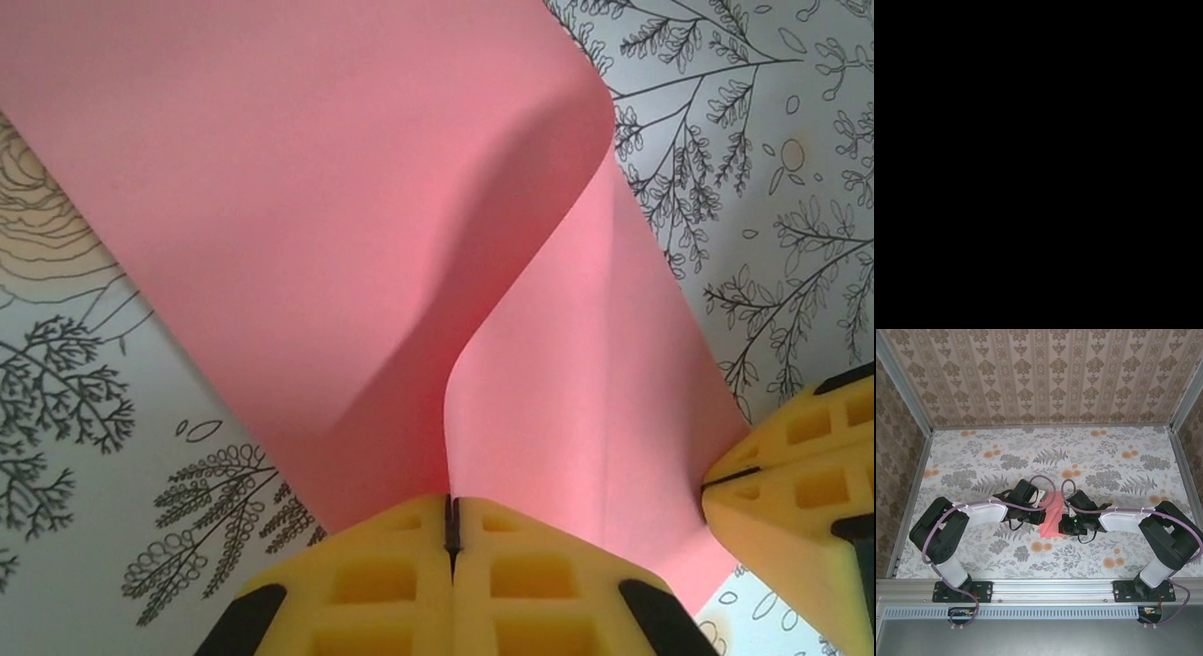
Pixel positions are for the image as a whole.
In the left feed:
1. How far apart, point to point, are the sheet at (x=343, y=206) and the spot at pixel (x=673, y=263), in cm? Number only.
8.2
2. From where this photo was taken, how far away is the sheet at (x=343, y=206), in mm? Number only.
99
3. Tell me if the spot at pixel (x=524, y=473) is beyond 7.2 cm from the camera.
Yep
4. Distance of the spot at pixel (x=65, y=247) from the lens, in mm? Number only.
83
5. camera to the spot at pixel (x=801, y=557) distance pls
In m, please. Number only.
0.102
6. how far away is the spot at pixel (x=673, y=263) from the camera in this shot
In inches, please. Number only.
5.1
